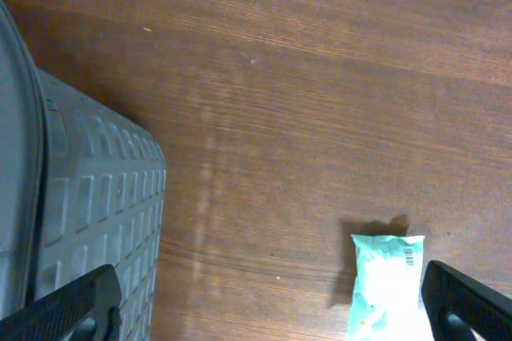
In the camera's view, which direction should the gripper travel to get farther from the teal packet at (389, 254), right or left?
left
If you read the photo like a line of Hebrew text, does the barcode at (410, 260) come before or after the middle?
before
